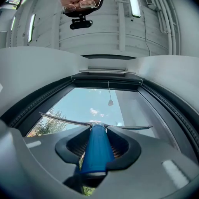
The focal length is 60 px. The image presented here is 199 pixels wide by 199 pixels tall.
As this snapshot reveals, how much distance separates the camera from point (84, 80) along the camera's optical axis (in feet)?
1.669

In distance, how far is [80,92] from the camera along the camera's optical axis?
0.513 m

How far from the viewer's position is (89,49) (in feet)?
3.732

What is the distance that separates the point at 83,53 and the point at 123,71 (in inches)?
39.47

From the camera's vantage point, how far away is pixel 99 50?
0.992 metres

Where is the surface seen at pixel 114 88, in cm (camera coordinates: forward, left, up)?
(54.2, -14.2, 10.5)

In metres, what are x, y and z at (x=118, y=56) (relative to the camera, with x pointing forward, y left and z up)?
(1.035, -0.391, 0.911)

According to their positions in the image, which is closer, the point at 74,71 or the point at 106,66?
the point at 74,71

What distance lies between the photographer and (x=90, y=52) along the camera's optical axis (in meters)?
1.026

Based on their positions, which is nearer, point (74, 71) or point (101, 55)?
point (74, 71)

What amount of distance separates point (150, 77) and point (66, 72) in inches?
30.32

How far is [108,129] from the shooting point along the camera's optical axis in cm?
8.6

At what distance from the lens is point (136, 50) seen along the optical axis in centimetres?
101.1

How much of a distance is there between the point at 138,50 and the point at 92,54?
1098mm

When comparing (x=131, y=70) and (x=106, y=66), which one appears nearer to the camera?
(x=131, y=70)

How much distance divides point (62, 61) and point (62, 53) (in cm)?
7.0

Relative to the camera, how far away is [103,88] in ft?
1.829
